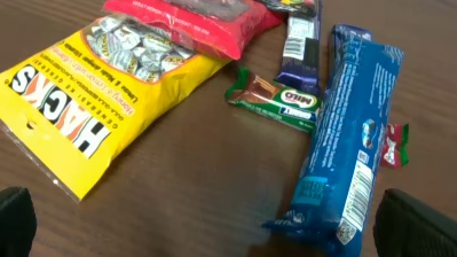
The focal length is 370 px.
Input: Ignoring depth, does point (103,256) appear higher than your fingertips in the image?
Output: no
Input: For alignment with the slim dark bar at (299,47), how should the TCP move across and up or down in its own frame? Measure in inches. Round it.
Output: right by 3 in and down by 2 in
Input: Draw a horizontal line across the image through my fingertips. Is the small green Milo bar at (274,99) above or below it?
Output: above
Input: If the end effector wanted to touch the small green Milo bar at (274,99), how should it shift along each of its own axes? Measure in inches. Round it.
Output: right by 2 in, down by 3 in and forward by 7 in
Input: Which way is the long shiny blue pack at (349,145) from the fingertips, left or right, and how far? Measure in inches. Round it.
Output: right by 3 in
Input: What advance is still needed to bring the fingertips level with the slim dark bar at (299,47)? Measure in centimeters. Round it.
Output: 24 cm
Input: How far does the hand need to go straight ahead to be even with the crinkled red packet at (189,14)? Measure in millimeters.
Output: 199 mm
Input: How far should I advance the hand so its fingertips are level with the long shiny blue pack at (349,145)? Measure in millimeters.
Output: 111 mm
